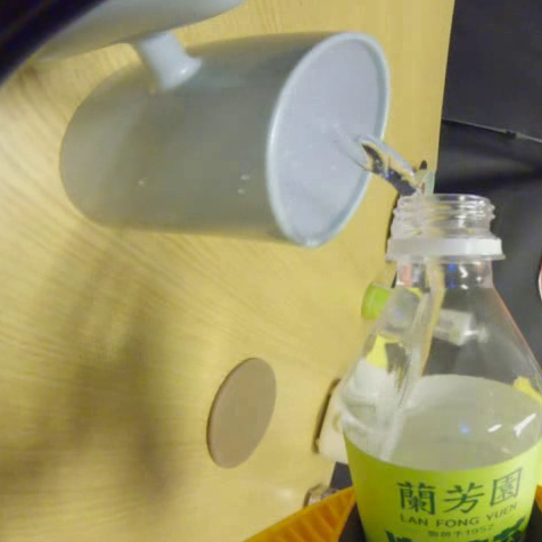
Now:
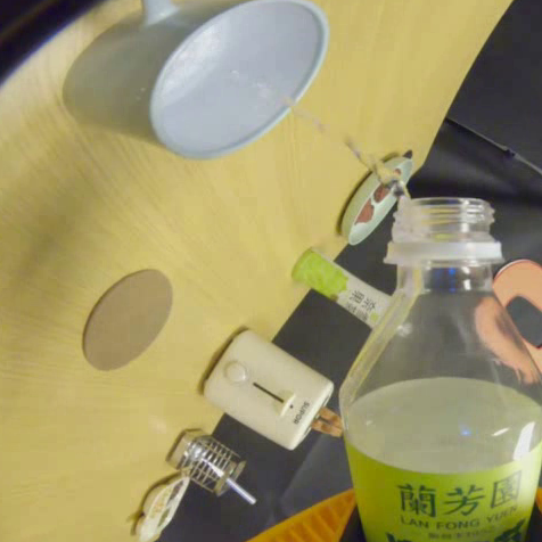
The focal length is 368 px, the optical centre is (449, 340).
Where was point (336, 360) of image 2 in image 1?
hidden
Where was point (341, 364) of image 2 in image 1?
hidden
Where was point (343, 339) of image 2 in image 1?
hidden
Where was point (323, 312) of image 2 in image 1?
hidden
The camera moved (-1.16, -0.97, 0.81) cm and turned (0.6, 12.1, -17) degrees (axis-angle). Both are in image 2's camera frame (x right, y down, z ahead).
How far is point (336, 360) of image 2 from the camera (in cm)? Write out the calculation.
Match in image 1: hidden, so can't triangulate
Estimated depth: about 78.3 cm
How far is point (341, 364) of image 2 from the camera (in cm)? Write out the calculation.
Match in image 1: hidden, so can't triangulate
Estimated depth: about 78.6 cm
